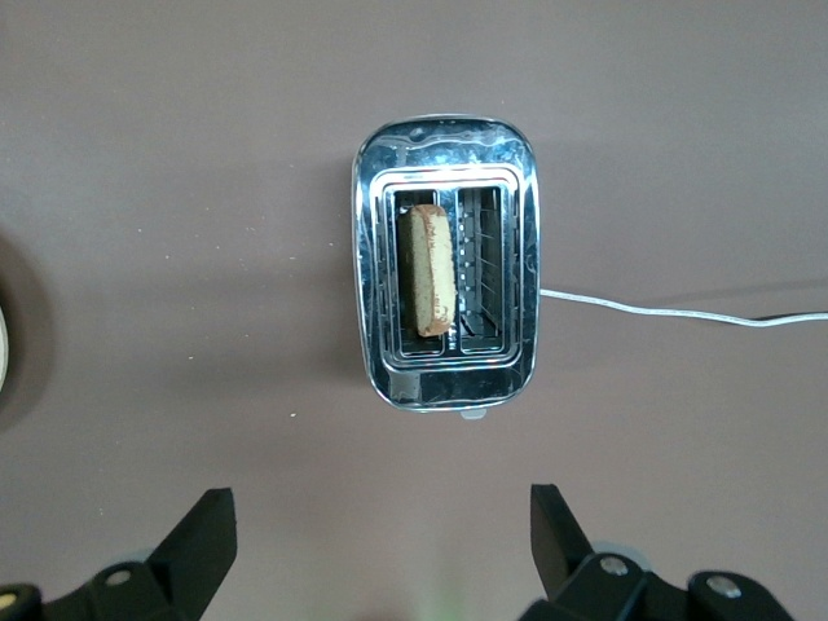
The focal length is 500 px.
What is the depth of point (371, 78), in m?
0.549
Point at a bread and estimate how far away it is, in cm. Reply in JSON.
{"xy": [423, 227], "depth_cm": 37.6}
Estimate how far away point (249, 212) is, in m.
0.571
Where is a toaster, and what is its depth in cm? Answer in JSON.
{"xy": [467, 164], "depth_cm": 39.7}
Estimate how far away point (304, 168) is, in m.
0.565
